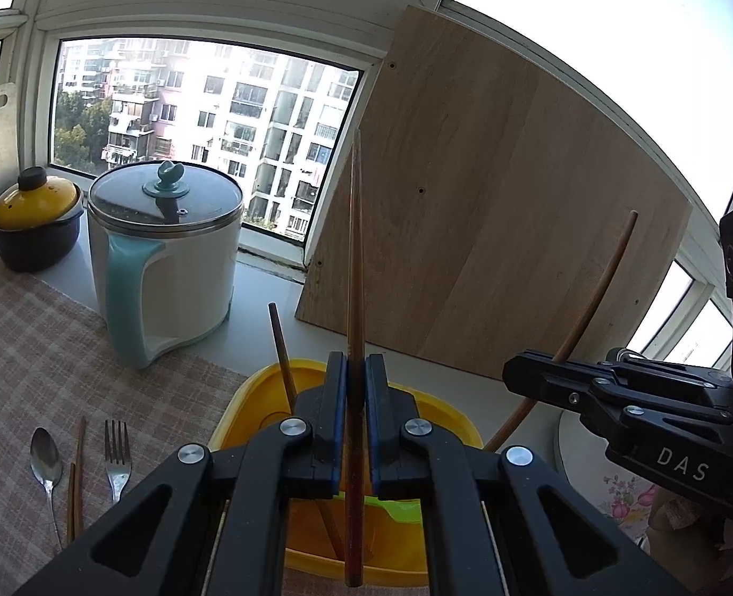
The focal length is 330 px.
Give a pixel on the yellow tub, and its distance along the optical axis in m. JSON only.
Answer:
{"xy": [246, 412], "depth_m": 0.159}

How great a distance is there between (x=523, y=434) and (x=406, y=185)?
36.3cm

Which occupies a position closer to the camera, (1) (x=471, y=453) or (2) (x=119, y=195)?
(1) (x=471, y=453)

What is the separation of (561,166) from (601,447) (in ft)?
1.106

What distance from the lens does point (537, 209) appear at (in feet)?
1.157

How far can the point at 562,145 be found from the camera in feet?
1.034

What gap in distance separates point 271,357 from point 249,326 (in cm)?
5.4

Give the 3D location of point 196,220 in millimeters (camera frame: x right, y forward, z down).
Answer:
(-143, 245, -64)

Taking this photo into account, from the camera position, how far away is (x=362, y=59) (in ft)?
1.068

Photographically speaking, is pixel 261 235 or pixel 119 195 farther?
pixel 261 235

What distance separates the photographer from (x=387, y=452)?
2.93 inches

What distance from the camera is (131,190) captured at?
9.53 inches

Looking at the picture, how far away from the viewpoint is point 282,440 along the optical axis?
0.241 feet

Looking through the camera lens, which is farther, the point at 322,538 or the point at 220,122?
the point at 220,122

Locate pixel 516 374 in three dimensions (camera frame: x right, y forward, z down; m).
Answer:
(0.071, 0.140, 0.037)

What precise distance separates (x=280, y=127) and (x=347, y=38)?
0.575 ft

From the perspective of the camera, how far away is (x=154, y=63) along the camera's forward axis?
0.342 meters

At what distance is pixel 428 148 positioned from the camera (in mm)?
327
